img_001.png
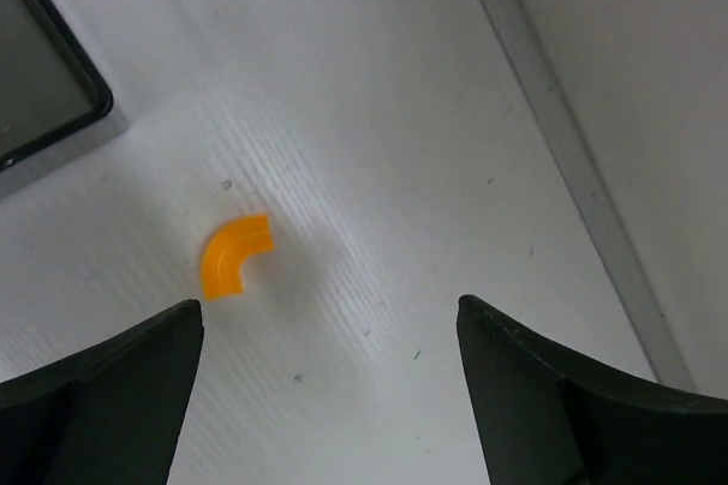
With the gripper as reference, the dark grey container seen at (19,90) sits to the left.
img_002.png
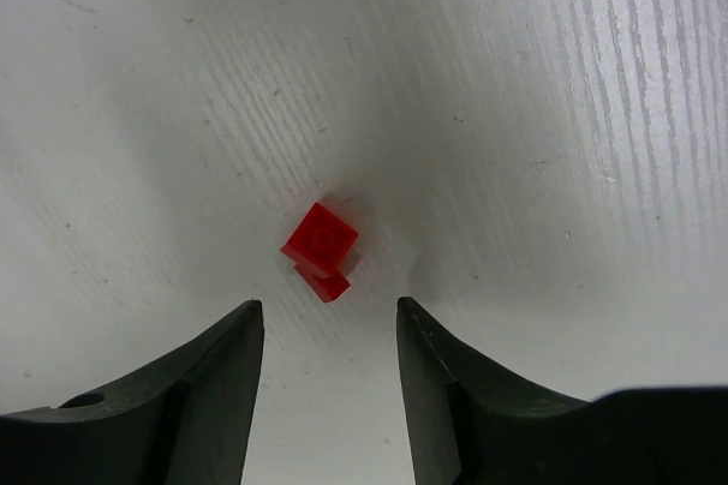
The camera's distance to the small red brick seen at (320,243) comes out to 14.5 cm.
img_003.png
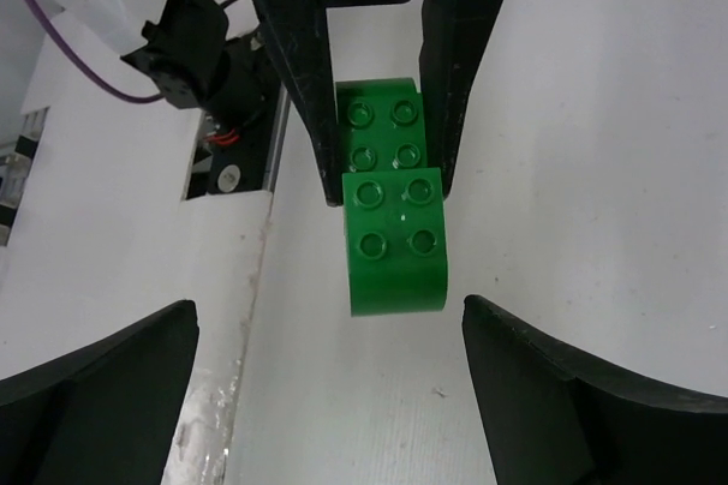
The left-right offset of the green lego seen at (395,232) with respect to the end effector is 2.1 cm to the right.
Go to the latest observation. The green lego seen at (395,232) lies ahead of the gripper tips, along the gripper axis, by 2.1 cm.
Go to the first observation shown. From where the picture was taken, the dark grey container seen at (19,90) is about 17.4 cm away.
